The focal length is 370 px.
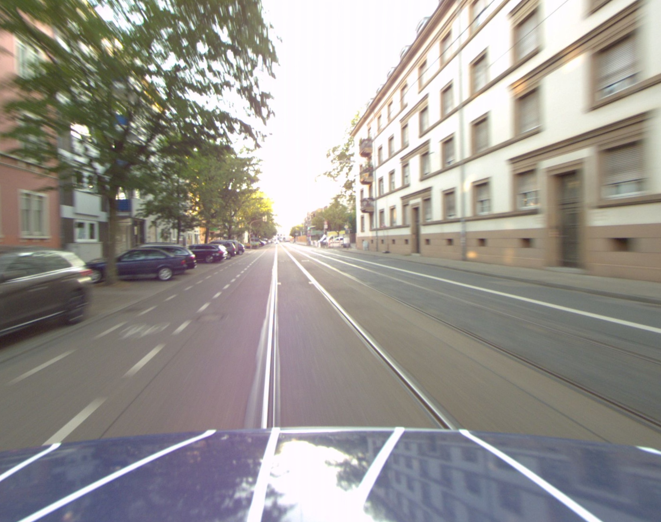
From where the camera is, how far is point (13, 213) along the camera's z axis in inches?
512

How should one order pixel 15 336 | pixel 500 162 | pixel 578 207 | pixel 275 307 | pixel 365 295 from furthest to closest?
pixel 500 162 > pixel 578 207 > pixel 365 295 > pixel 275 307 > pixel 15 336

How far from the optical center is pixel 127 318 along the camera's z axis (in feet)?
27.1

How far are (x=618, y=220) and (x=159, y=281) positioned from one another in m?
16.3

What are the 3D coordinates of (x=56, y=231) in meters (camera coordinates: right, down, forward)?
(-13.28, -1.43, 15.84)

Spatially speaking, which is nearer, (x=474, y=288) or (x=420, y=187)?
(x=474, y=288)

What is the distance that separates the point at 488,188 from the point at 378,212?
63.7 ft

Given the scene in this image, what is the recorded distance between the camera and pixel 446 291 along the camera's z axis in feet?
38.4

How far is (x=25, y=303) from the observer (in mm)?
5261

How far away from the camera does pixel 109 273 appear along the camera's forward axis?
12.3 m

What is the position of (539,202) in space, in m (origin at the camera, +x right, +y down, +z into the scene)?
(8.06, -2.33, 15.80)

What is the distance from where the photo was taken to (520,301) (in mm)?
10174

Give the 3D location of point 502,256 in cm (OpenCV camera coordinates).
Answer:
(775, -26, 1846)

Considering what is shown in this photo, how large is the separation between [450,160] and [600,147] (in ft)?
35.5

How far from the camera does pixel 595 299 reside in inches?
432

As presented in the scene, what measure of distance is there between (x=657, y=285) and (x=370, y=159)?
32.8 m

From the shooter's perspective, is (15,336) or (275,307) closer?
(15,336)

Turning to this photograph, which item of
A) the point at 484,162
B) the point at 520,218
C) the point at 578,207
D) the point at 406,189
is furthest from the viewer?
the point at 406,189

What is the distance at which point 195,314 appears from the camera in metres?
8.42

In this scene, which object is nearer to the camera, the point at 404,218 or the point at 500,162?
the point at 500,162

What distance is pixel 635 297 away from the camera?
10.3 metres

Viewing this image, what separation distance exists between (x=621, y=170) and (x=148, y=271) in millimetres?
16573

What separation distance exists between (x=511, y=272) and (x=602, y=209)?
440 centimetres
